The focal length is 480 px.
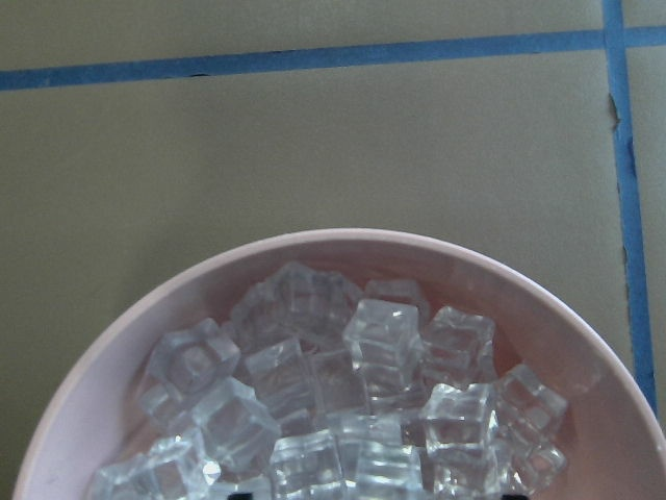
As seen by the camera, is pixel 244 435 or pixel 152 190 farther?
pixel 152 190

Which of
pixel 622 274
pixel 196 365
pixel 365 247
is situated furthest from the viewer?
pixel 622 274

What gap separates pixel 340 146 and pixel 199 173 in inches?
2.90

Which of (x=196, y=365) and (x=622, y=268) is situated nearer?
(x=196, y=365)

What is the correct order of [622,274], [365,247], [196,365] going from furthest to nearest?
[622,274]
[196,365]
[365,247]

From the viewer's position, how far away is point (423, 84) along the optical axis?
0.246 m

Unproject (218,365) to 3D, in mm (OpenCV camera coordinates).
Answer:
(-44, 44, 182)

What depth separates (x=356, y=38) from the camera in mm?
247

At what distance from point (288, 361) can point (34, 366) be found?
14.6 centimetres

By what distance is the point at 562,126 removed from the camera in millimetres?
245

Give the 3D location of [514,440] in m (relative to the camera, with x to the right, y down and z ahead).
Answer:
(0.070, 0.075, 0.188)

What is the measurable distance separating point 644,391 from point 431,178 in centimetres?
15.1

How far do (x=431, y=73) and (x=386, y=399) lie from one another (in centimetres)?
16.3

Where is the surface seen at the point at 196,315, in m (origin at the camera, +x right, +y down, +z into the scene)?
(-0.051, 0.025, 0.178)

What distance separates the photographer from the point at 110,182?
0.807 feet

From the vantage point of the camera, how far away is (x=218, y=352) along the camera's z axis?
182 mm

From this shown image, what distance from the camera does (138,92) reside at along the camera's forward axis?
0.247 m

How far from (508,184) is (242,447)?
0.573ft

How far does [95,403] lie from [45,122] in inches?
6.36

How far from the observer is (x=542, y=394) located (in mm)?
185

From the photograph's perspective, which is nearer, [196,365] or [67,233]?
[196,365]

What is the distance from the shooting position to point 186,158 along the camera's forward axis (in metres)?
0.246

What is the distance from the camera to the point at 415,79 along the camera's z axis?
24.6 centimetres
